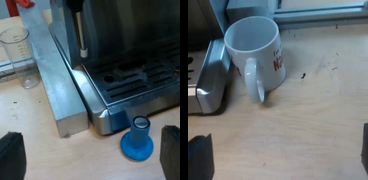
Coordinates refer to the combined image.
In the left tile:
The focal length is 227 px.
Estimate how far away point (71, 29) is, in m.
0.376
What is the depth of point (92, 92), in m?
0.379
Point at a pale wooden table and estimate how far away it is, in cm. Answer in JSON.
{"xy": [9, 108], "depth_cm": 43.9}
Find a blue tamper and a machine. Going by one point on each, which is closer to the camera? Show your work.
Blue tamper: pixel (137, 140), depth ≈ 32.8 cm
Machine: pixel (144, 45), depth ≈ 45.1 cm
Compare the depths: 32.8 < 45.1
Answer: blue tamper
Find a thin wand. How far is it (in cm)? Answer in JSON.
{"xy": [80, 30], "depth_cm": 37.0}
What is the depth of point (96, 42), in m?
0.404
